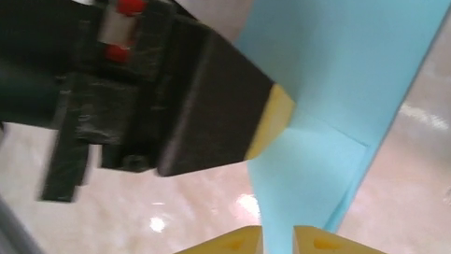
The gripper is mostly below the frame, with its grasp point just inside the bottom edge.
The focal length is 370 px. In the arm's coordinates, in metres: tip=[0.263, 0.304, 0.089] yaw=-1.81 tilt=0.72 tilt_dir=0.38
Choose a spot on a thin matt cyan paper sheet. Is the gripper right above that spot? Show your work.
Thin matt cyan paper sheet: at (360, 35)
Going straight down, the gripper lands at: (361, 199)
Error right in the picture ≈ 0.003 m
Error up in the picture ≈ 0.076 m
Picture right, in the arm's axes = (cos(yaw), sin(yaw)) = (cos(-1.81), sin(-1.81)) = (-0.237, -0.972)
Picture up, in the arm's axes = (-sin(yaw), cos(yaw)) = (0.972, -0.237)
Move = error right × picture right + error up × picture up = 0.003 × (-0.237, -0.972) + 0.076 × (0.972, -0.237) = (0.073, -0.021) m
Goal = tip + move = (0.263, 0.304) + (0.073, -0.021) = (0.336, 0.283) m
Distance to move = √(0.073² + (-0.021)²) = 0.076 m
Lined up (within 0.02 m)? 0.076 ≥ 0.02, so no
